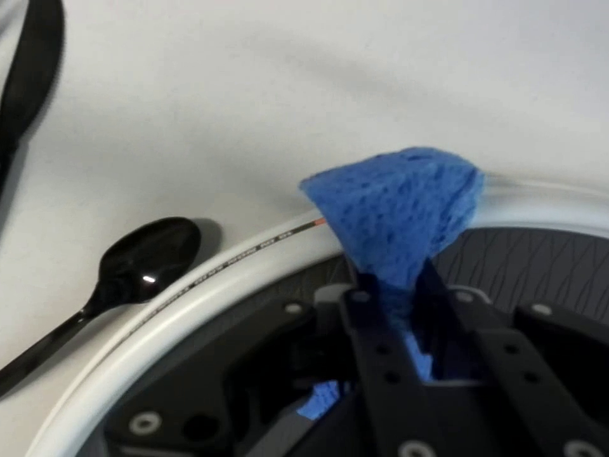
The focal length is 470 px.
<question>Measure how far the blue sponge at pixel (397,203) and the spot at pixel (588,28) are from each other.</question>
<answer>5.3 inches</answer>
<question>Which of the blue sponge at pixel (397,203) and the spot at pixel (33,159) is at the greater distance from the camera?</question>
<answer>the spot at pixel (33,159)</answer>
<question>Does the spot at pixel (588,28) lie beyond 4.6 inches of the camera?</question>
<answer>yes</answer>
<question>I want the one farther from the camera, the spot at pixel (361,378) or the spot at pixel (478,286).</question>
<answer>the spot at pixel (478,286)</answer>
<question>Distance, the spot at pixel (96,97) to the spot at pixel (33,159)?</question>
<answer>1.4 inches</answer>
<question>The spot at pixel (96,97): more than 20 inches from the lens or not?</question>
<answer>no</answer>
